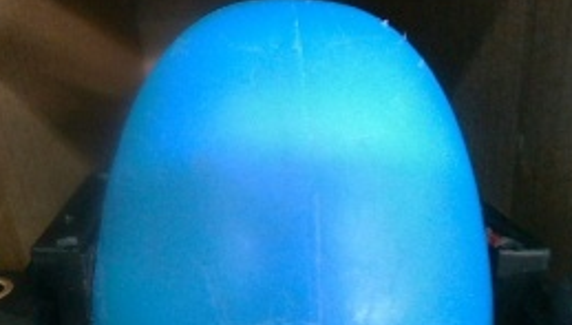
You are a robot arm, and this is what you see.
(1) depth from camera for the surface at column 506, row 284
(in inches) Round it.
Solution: 3 in.
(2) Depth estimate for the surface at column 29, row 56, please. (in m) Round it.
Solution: 0.10 m.
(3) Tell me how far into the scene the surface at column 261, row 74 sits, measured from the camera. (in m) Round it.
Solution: 0.08 m.
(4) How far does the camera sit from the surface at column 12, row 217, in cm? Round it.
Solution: 8 cm.
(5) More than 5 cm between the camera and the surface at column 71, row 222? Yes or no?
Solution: Yes.
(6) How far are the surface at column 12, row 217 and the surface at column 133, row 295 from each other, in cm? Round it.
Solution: 3 cm.
